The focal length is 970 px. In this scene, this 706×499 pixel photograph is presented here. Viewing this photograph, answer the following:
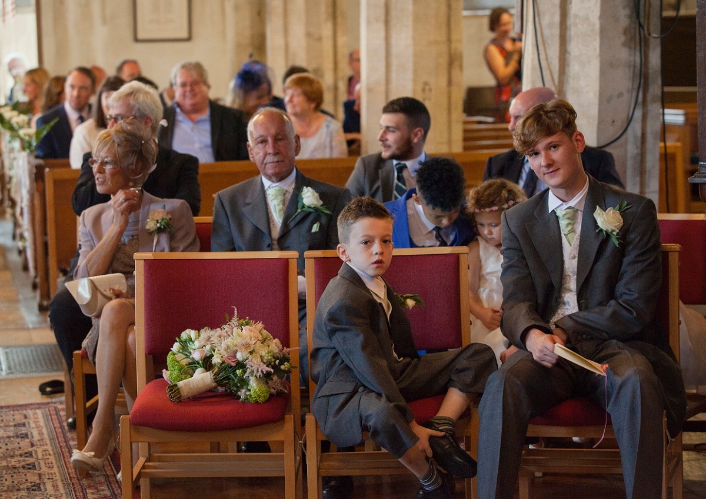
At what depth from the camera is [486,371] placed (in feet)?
11.2

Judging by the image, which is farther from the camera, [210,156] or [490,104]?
[490,104]

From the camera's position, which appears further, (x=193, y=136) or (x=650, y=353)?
(x=193, y=136)

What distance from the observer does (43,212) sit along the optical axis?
23.4ft

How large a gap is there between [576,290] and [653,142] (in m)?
2.61

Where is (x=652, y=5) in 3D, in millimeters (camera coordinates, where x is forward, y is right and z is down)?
(5555, 1719, -1401)

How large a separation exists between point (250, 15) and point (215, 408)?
12.9 m

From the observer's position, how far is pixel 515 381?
319 cm

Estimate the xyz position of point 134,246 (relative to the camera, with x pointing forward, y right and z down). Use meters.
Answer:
(4.30, -0.97, -0.01)

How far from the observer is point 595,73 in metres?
5.57

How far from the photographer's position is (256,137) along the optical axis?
4328 mm

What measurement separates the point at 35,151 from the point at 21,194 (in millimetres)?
637

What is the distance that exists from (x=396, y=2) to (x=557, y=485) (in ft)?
15.9

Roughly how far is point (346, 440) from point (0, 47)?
58.3ft

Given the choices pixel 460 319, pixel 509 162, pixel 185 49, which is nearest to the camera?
pixel 460 319

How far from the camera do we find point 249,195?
14.4 ft

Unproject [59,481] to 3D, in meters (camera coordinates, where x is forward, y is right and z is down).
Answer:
(3.98, -1.21, 0.95)

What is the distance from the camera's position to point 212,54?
16.8m

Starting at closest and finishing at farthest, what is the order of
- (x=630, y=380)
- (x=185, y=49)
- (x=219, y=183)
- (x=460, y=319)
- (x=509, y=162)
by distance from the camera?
1. (x=630, y=380)
2. (x=460, y=319)
3. (x=509, y=162)
4. (x=219, y=183)
5. (x=185, y=49)

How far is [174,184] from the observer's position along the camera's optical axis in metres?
4.91

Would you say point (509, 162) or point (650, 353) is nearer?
point (650, 353)

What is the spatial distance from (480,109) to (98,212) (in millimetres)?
13551

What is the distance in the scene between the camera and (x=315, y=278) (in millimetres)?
3623
